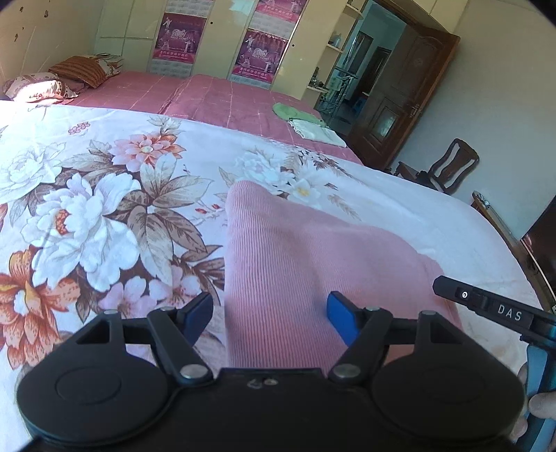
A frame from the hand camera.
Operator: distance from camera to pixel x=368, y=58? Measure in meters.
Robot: About 3.750 m from the camera.
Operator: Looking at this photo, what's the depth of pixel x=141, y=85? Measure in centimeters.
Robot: That's 125.6 cm.
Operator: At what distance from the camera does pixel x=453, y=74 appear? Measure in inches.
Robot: It's about 73.7 in away.
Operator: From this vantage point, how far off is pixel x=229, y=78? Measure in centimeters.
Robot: It's roughly 205.1 cm from the lens.
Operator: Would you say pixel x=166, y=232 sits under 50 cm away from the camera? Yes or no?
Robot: Yes
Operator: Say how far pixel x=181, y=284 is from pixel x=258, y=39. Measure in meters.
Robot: approx 2.420 m
